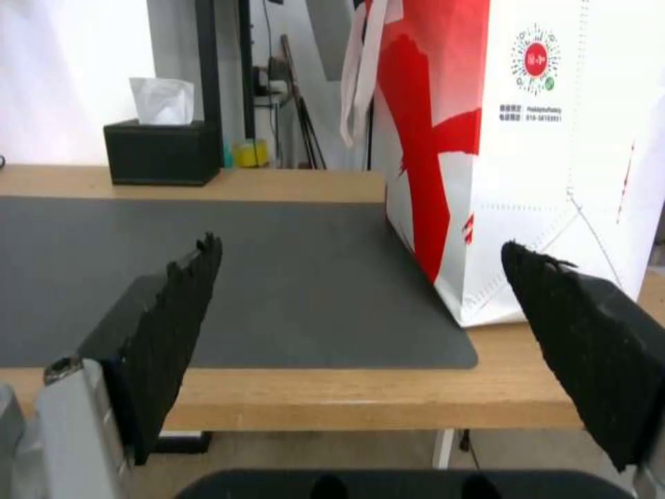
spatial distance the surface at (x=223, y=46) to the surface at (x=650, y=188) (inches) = 49
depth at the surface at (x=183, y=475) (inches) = 44
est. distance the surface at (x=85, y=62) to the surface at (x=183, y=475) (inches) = 38
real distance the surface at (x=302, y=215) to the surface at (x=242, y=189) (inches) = 7
